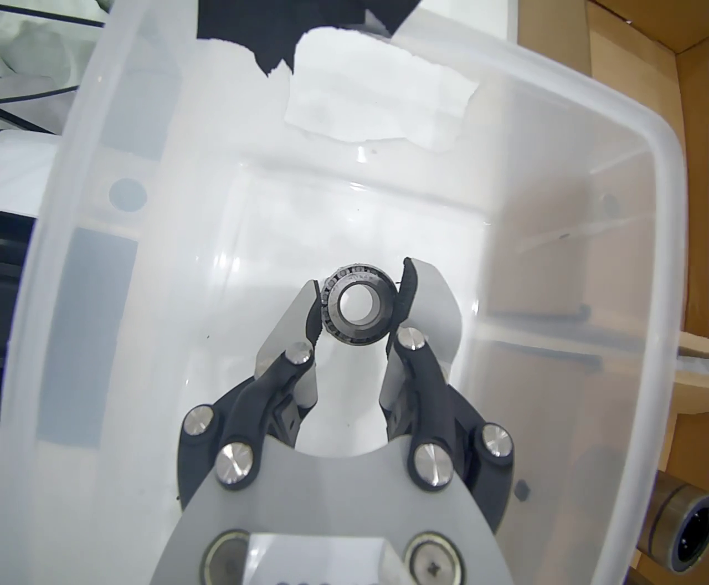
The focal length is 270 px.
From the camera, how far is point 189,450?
0.07 metres

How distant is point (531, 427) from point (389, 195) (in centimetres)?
14.9

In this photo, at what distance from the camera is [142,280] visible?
149mm

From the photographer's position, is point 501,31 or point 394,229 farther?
point 501,31

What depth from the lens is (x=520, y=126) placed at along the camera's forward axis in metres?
0.10

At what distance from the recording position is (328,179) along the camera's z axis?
167 mm

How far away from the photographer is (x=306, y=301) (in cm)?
11.4

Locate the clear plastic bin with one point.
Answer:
(554,72)

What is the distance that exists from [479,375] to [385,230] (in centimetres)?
11.0

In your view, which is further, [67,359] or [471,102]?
[67,359]

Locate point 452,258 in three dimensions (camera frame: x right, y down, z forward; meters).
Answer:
(0.071, -0.014, 0.174)

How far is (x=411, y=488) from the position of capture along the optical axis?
54mm

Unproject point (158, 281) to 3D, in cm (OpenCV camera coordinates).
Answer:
(-10.7, 0.0, 15.0)

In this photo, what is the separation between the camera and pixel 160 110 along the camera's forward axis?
88mm

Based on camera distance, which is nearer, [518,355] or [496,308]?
[518,355]

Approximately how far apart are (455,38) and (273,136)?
0.10m

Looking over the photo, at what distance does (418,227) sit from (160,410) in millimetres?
189

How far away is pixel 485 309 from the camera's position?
170 mm
